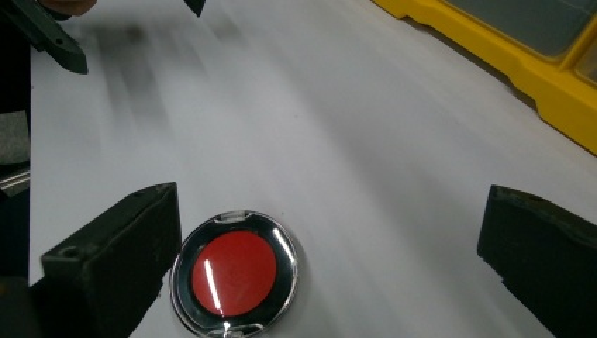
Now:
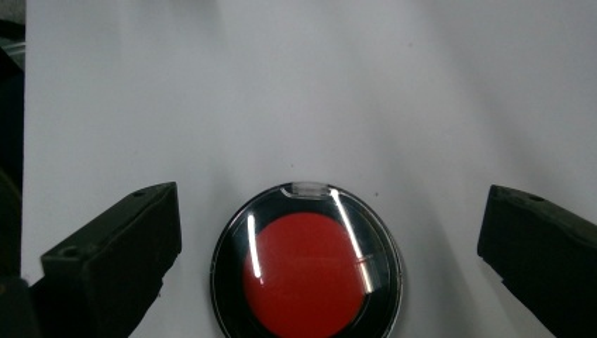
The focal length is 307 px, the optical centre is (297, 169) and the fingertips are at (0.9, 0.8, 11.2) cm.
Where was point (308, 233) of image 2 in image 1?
[235, 244]
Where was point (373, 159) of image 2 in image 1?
[277, 191]
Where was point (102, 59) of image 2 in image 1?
[86, 156]
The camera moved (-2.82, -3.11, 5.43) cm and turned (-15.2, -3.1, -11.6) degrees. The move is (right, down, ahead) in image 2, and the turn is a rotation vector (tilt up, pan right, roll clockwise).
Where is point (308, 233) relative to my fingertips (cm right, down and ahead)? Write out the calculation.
In image 1: (235, 244)
Lens distortion: small
Corrected for the turn = (235, 244) rotated by (15.2, 3.1, 11.6) degrees = (248, 150)
Shift in y = 150 - 233 = -83 px
Pixels from centre = 150 - 169 = -19 px
Depth = (focal length · move down - pixels from centre · move ahead) / shift = (307 · (-3.11) - (-19) · 5.43) / (-83) = (-954.77 - (-103.17)) / (-83) = -851.6 / (-83) = 10.3 cm
Right of the camera = (x - centre x) · depth / focal length = (308 - 297) · 10.3 / 307 = 0.4 cm
Down from the camera = (y - centre y) · depth / focal length = (233 - 169) · 10.3 / 307 = 2.1 cm
Offset = (right, down, depth) - fingertips = (0.4, 2.1, 10.3) - (0.9, 0.8, 11.2) = (-0.5, 1.3, -0.9) cm
Would the fingertips close on that exact spot? yes
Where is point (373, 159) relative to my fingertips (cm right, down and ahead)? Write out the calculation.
In image 1: (277, 191)
Lens distortion: small
Corrected for the turn = (277, 191) rotated by (15.2, 3.1, 11.6) degrees = (298, 106)
Shift in x = 298 - 373 = -75 px
Pixels from centre = 298 - 297 = 1 px
Depth = (focal length · move right - pixels from centre · move ahead) / shift = (307 · (-2.82) - 1 · 5.43) / (-75) = (-865.74 - 5.43) / (-75) = -871.17 / (-75) = 11.6 cm
Right of the camera = (x - centre x) · depth / focal length = (373 - 297) · 11.6 / 307 = 2.9 cm
Down from the camera = (y - centre y) · depth / focal length = (159 - 169) · 11.6 / 307 = -0.4 cm
Offset = (right, down, depth) - fingertips = (2.9, -0.4, 11.6) - (0.9, 0.8, 11.2) = (2.0, -1.2, 0.4) cm
Would the fingertips close on that exact spot? maybe
